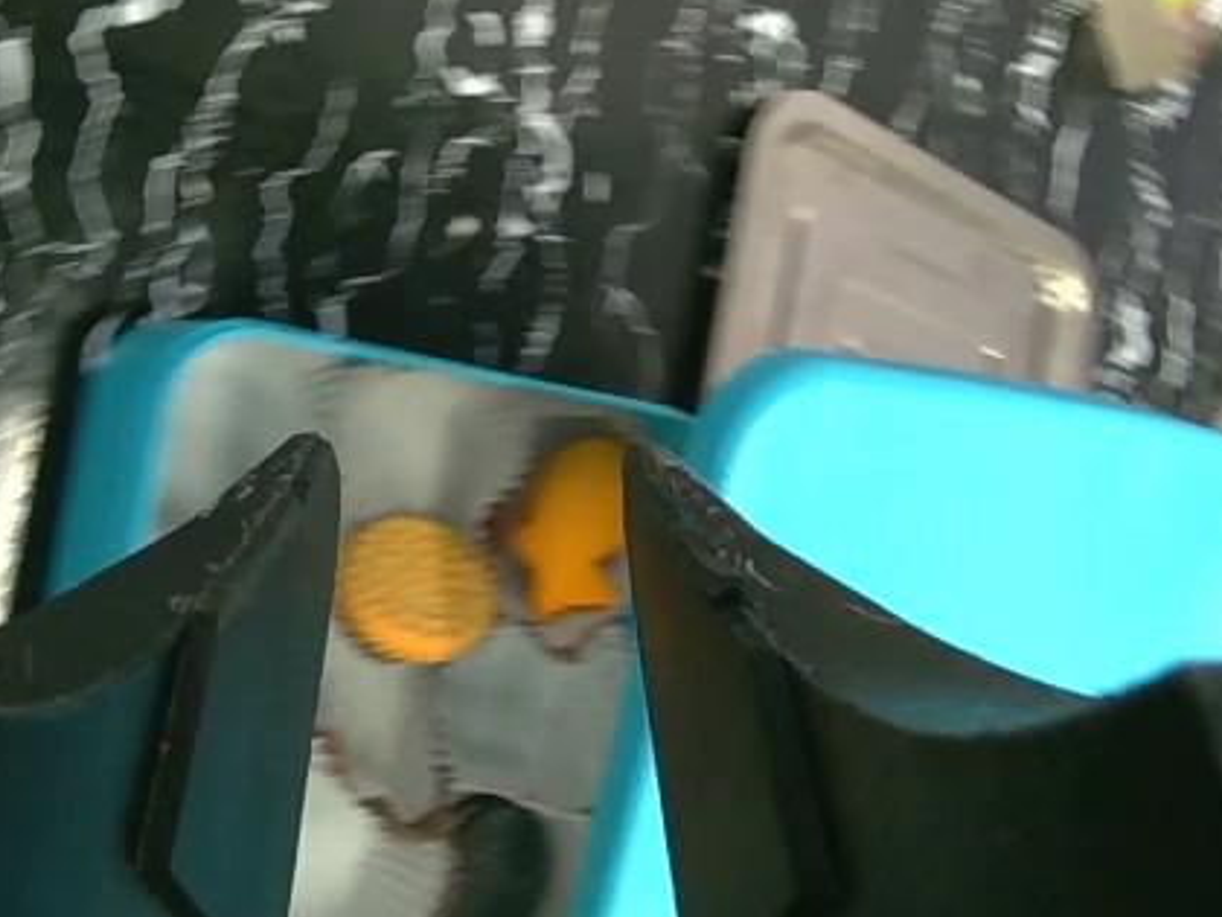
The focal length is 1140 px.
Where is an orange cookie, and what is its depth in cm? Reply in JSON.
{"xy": [417, 589], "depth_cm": 33.1}
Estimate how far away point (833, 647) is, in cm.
8.2
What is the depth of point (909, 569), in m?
0.23
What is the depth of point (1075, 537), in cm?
25.6
